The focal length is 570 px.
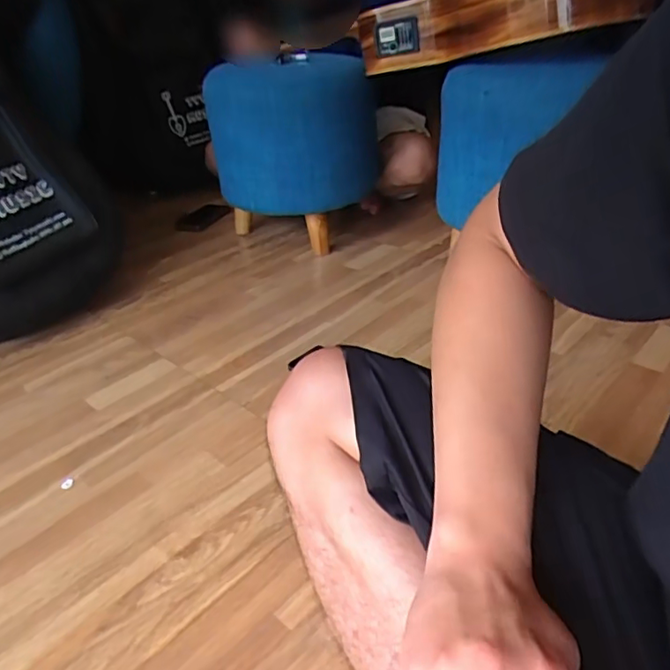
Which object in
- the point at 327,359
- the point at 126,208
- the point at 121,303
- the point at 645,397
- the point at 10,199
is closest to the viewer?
the point at 327,359

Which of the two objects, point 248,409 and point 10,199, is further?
point 10,199

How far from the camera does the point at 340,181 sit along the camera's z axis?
1.350 meters

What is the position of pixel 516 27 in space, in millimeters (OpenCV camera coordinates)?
(280, -474, 886)

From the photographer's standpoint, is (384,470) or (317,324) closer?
(384,470)

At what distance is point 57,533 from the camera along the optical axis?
0.669m

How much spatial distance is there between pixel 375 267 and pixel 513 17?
0.522 m

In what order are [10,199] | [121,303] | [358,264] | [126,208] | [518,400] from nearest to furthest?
[518,400]
[10,199]
[121,303]
[358,264]
[126,208]

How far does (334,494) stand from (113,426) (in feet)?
1.657

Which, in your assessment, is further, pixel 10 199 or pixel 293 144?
pixel 293 144

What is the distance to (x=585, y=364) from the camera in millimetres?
877

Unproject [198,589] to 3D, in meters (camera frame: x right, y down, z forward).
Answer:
(-0.142, 0.264, 0.596)

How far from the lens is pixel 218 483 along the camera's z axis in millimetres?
722

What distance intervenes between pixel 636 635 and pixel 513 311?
209 millimetres

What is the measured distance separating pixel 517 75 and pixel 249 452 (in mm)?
681

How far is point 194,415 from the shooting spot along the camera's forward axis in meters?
0.830

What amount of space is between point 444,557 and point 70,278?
3.077ft

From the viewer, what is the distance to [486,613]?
0.285 m

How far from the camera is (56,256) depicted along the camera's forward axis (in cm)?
103.0

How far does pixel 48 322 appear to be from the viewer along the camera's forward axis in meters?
1.029

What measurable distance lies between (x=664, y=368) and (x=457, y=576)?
683 mm

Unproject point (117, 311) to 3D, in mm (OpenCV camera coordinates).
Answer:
(-412, -44, 1087)

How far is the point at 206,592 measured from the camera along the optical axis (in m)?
0.592
